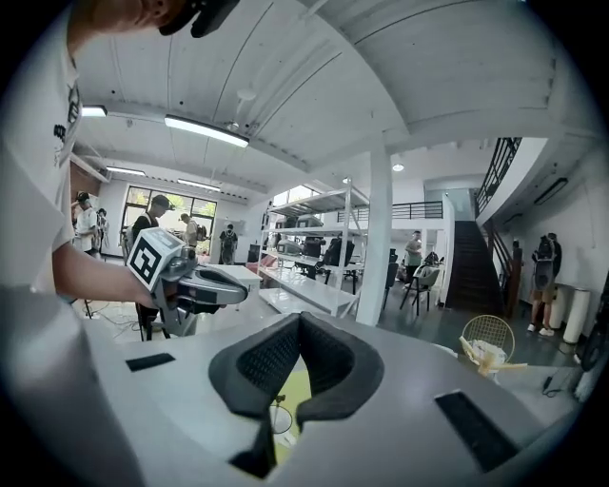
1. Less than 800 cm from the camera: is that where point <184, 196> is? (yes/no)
Yes
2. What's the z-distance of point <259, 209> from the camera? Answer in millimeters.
5720 mm
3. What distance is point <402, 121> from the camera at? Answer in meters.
1.143 m
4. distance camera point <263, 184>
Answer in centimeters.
391.4 cm
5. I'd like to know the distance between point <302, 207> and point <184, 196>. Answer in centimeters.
484.6 cm
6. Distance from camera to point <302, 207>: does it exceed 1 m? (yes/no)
Yes
